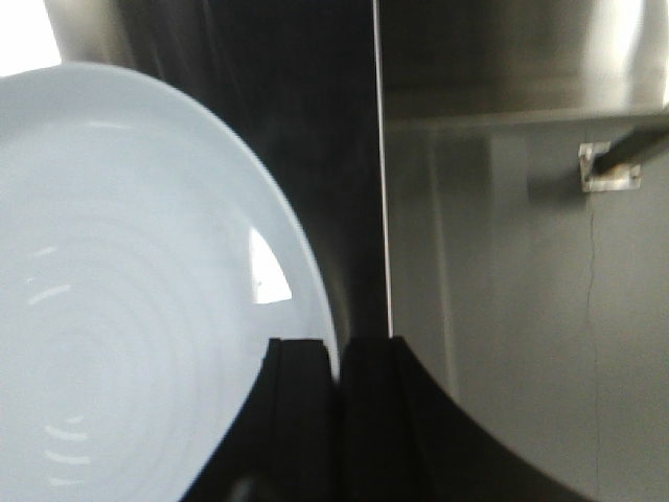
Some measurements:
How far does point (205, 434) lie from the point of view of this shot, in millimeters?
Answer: Looks like 156 mm.
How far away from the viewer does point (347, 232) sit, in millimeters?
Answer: It's about 181 mm away.
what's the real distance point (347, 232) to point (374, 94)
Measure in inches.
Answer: It's about 2.0 in.
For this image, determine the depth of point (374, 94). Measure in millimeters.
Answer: Its depth is about 188 mm.
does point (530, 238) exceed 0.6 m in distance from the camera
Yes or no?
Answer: Yes.
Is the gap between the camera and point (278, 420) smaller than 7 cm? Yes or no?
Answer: No.
